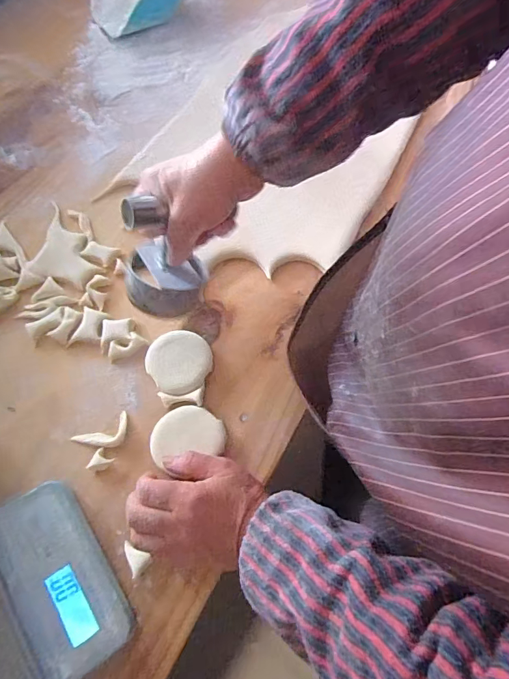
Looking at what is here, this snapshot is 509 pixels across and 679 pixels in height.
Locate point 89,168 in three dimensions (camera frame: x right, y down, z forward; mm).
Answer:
(-234, -242, 584)

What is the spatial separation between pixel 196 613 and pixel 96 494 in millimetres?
149

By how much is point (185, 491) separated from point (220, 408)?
0.10 m

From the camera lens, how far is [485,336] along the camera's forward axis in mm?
155

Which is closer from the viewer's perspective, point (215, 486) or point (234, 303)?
point (215, 486)

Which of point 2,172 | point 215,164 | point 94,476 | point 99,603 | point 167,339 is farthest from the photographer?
point 2,172

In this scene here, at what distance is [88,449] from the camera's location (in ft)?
1.42

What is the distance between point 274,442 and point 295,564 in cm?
14.1

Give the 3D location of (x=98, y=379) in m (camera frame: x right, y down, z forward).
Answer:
(-0.175, 0.045, 0.464)

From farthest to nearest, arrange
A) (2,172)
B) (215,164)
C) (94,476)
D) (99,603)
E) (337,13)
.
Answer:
1. (2,172)
2. (94,476)
3. (99,603)
4. (215,164)
5. (337,13)

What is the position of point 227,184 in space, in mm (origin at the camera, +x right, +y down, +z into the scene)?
(-21, -122, 325)

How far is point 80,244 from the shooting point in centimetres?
52.2

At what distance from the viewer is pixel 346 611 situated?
0.26 meters

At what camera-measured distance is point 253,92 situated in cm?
28.5

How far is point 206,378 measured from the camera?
0.46m

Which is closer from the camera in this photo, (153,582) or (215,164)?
(215,164)

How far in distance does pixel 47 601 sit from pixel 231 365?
0.903ft

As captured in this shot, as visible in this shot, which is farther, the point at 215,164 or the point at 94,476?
the point at 94,476

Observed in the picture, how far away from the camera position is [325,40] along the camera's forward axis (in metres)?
0.26

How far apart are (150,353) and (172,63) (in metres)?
0.51

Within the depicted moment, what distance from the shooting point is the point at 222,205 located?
331 millimetres

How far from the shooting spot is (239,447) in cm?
43.1

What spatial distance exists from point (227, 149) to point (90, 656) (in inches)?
17.02
